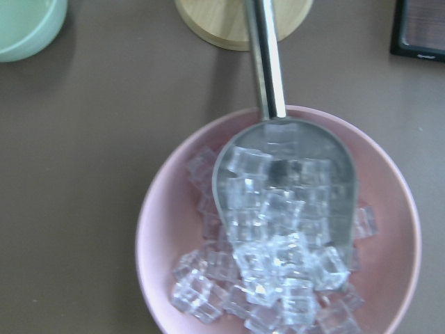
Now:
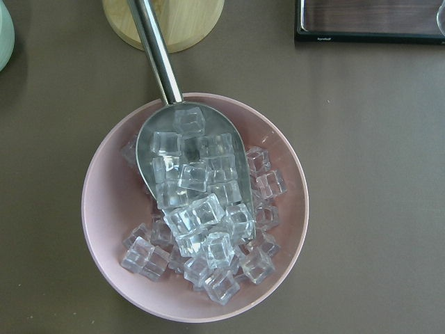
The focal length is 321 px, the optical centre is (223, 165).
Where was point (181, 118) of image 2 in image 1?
[272, 135]
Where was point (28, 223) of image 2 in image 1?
[56, 227]
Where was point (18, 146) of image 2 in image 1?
[54, 137]
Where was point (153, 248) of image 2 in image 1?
[210, 286]
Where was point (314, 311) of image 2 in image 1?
out of view
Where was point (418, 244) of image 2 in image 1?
out of view
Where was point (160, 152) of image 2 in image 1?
[242, 173]
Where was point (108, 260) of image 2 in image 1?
[160, 296]
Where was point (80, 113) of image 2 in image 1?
[130, 107]
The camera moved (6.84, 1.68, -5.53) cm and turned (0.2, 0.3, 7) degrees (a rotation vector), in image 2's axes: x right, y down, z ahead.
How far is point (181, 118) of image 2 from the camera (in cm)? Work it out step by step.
Match in image 1: (272, 135)
Lens distortion: small
Corrected for the turn = (272, 135) rotated by (-0.2, -0.3, -7) degrees = (266, 131)
Parallax in x = 266 − 181 = 85 px
Pixels from centre = 266 − 223 = 43 px
Depth = (focal length × move right − pixels from centre × move ahead) / parallax = (321 × 6.84 − 43 × (-5.53)) / 85 = (2195.64 − (-237.79)) / 85 = 2433.43 / 85 = 28.6 cm
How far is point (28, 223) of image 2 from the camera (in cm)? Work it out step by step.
Match in image 1: (56, 227)
Lens distortion: small
Corrected for the turn = (56, 227) rotated by (-0.2, -0.3, -7) degrees = (63, 248)
Parallax in x = 63 − 28 = 35 px
Pixels from centre = 63 − 223 = -160 px
Depth = (focal length × move right − pixels from centre × move ahead) / parallax = (321 × 6.84 − (-160) × (-5.53)) / 35 = (2195.64 − 884.8) / 35 = 1310.84 / 35 = 37.5 cm
